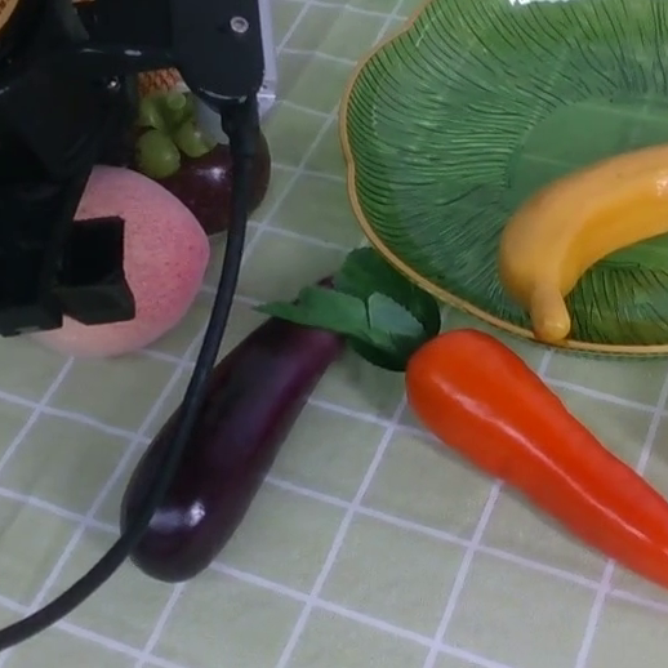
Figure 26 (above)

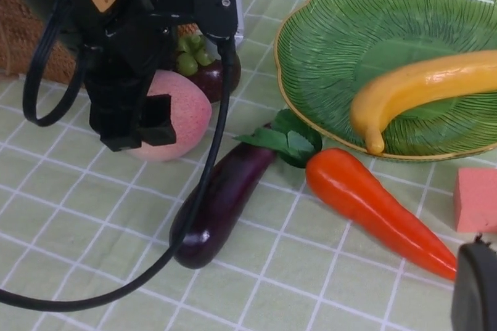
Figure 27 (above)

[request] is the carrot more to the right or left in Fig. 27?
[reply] right
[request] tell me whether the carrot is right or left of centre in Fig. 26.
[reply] right
